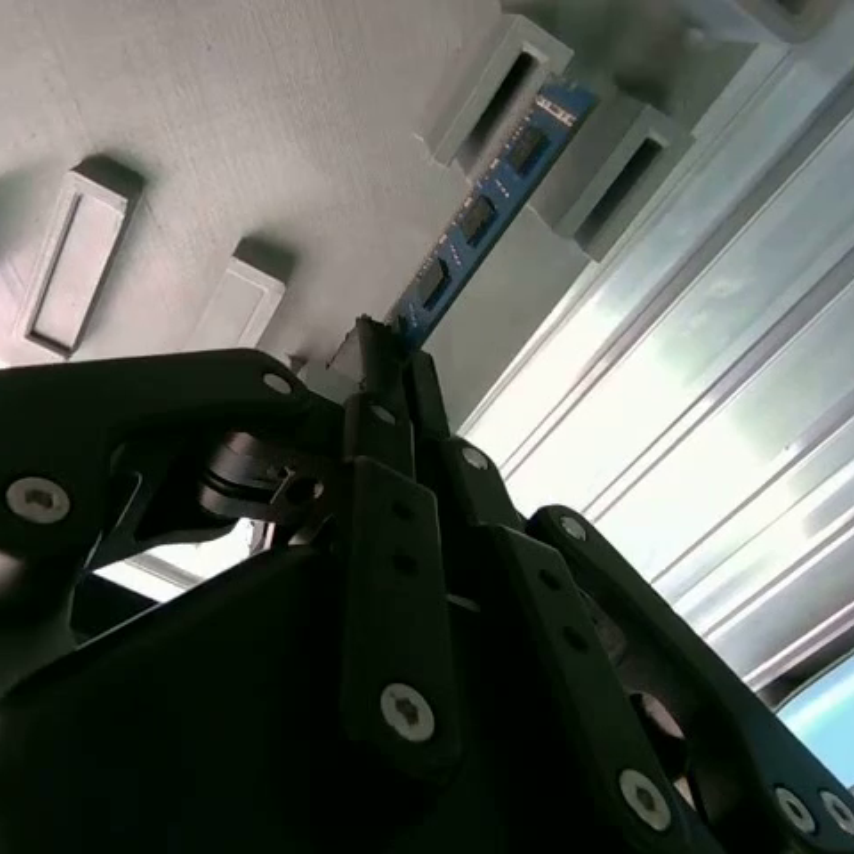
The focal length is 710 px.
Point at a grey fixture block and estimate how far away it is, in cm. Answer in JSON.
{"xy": [98, 196], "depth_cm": 18.4}
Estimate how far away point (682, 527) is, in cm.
25.7
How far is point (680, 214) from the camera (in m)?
0.198
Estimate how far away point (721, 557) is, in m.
0.264
